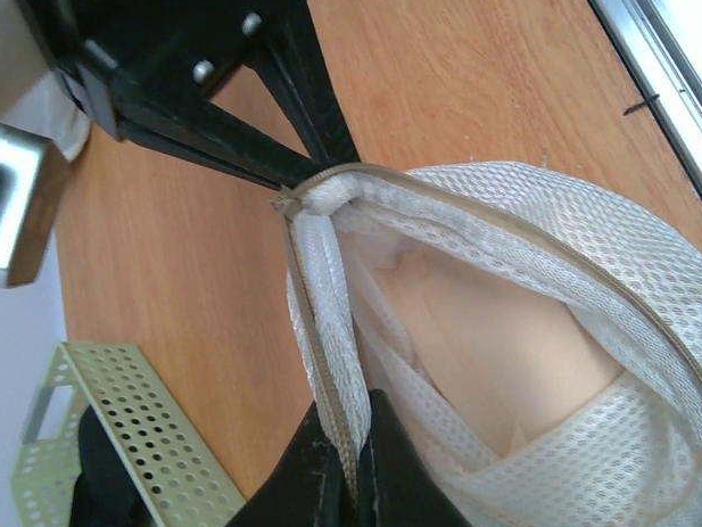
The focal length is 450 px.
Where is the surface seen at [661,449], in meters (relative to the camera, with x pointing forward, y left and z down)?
(0.191, -0.133, 0.079)

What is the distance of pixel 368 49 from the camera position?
34.6 centimetres

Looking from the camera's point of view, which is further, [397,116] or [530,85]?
[397,116]

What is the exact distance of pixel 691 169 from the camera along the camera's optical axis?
0.225 m

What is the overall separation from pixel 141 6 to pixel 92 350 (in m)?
0.437

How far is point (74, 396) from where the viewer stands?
48.8 cm

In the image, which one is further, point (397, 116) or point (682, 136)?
point (397, 116)

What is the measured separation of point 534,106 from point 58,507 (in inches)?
23.80

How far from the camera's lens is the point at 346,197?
14.8 centimetres

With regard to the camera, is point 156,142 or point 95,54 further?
point 156,142

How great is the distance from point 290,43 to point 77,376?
0.405 metres

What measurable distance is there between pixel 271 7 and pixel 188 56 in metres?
0.031

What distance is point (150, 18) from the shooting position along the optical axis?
0.375 feet

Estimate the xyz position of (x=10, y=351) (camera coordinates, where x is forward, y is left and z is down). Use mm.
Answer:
(580, 449, 116)

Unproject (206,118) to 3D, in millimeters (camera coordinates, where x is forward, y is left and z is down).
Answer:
(127, 42, -42)

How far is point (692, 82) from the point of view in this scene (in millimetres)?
226

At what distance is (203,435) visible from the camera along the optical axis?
434 mm

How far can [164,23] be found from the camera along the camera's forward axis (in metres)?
0.116

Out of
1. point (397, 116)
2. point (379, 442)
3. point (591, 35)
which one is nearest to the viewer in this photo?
point (379, 442)

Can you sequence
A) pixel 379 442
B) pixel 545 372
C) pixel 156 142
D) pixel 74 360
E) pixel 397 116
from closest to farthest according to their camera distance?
1. pixel 379 442
2. pixel 156 142
3. pixel 545 372
4. pixel 397 116
5. pixel 74 360

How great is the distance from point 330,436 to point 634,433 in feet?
0.574

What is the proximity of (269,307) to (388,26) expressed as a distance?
0.815 feet

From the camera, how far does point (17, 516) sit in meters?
0.476
